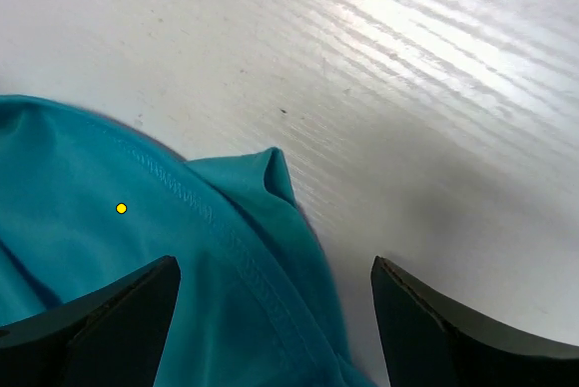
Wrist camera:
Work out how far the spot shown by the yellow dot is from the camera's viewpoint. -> 17.2 cm.
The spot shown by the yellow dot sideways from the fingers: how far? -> Left 6.9 cm.
